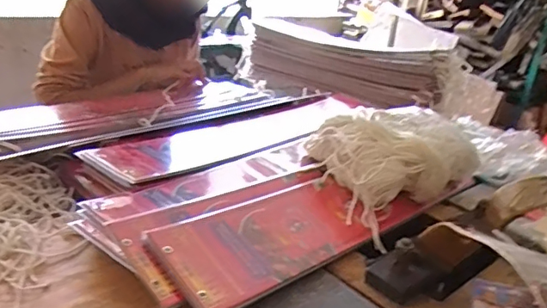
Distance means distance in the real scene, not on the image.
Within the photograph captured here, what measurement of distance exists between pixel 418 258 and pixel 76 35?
2.746 feet

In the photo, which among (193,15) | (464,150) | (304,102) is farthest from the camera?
(193,15)

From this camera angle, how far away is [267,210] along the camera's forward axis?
586 millimetres

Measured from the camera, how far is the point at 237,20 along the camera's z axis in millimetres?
2751

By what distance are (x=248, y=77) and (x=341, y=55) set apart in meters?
0.316

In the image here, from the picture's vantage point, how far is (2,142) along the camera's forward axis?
0.739 meters

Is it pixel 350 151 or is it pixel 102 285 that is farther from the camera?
pixel 350 151

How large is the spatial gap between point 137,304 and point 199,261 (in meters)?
0.069

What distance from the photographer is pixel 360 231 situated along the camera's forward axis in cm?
62.0

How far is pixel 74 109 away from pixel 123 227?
1.512 feet

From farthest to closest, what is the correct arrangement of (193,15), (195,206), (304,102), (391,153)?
(193,15) → (304,102) → (391,153) → (195,206)

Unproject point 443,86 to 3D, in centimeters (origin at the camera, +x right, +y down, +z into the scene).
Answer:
(36.5, -14.5, 109.4)

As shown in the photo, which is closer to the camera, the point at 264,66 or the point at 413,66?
the point at 413,66

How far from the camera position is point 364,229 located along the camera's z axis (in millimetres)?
625

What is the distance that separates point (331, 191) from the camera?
65.5 centimetres

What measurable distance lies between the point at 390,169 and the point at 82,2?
74.3 centimetres

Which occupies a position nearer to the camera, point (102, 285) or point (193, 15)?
point (102, 285)

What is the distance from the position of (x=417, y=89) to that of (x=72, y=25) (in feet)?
2.431

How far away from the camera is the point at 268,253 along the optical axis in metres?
0.526

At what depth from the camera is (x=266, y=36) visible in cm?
142.2

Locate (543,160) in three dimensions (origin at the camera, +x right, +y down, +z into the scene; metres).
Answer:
(0.419, 0.010, 0.792)

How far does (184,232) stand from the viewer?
510 mm

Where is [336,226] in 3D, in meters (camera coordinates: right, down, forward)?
(0.075, 0.087, 0.608)
